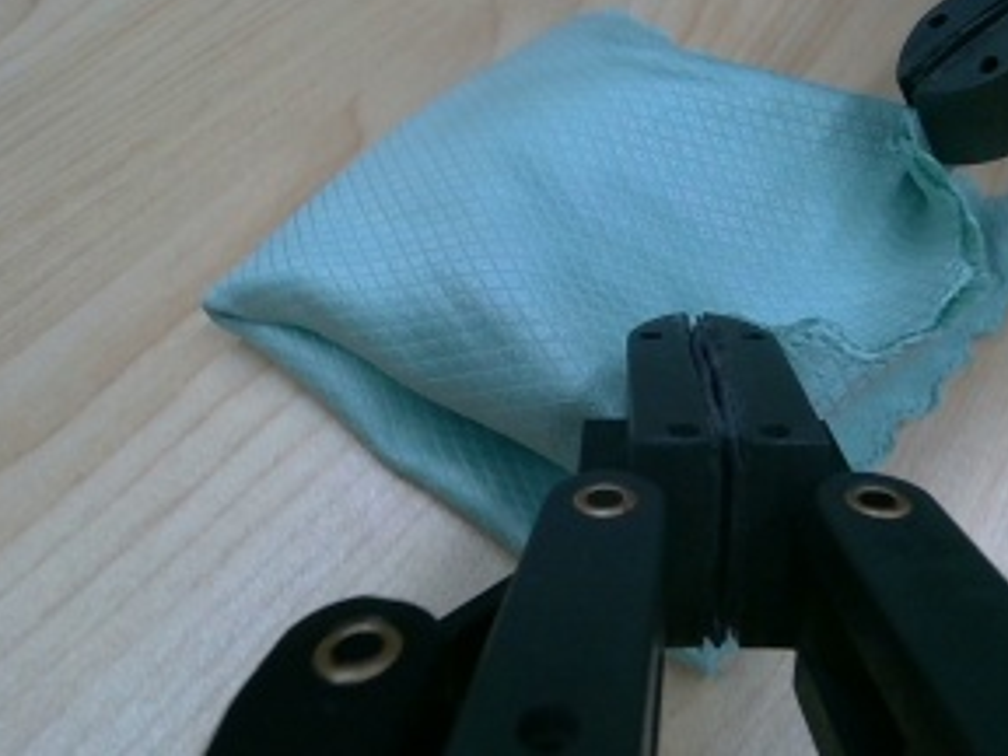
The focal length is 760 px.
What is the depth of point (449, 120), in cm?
14.1
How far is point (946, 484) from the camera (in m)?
0.14
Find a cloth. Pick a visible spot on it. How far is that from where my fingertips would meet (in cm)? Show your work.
Where the fingertips would meet: at (684, 387), depth ≈ 11.4 cm
Cloth: at (631, 201), depth ≈ 12.7 cm
Forward = object depth − fingertip depth = 12.7 − 11.4 = 1.3 cm
Right of the fingertips ≈ -0.8 cm
Down from the fingertips ≈ -3.0 cm
Straight-line distance = √(forward² + right² + down²) = √(1.3² + (-0.8)² + (-3.0)²) = 3.4 cm
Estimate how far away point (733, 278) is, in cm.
12.5
